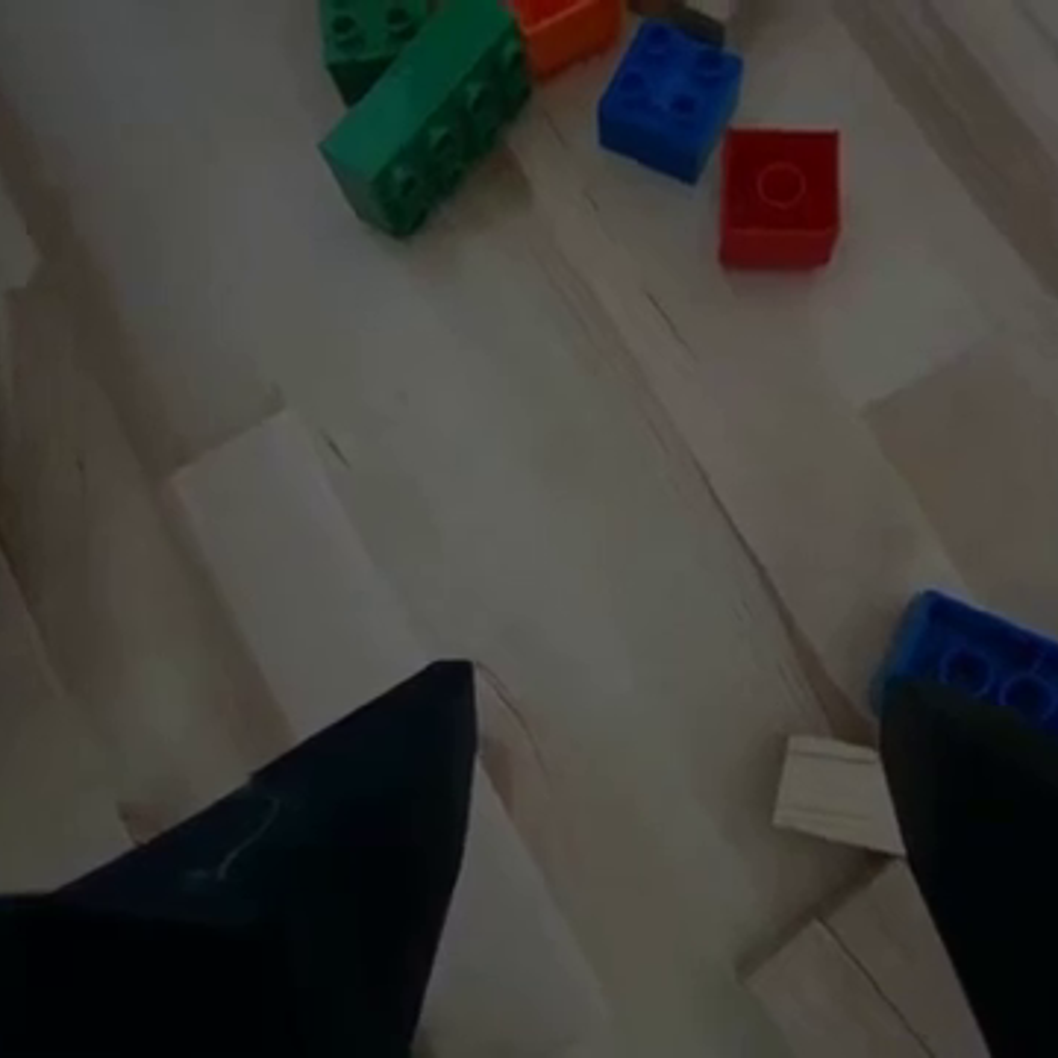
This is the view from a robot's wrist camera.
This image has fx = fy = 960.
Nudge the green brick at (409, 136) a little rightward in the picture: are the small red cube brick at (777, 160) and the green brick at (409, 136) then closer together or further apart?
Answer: closer together
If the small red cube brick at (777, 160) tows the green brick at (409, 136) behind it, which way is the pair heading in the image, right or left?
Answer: right
